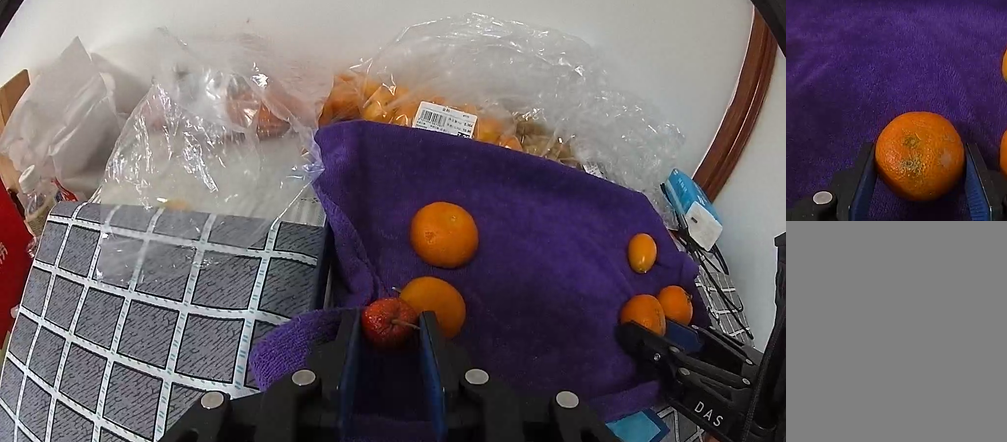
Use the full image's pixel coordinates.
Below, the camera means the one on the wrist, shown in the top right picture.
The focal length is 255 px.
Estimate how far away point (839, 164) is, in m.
0.130
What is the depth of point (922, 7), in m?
0.208
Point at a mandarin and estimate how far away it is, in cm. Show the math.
Position in the image: (920, 155)
Opposite edges: (874, 156), (964, 156)
Apparent size = 964 - 874 = 90 px
Physical size ≈ 3.8 cm
Depth = focal length × physical size / apparent size = 255 × 3.8 / 90 = 10.8 cm
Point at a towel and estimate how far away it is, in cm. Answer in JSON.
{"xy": [914, 34], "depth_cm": 19.0}
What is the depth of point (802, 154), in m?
0.135
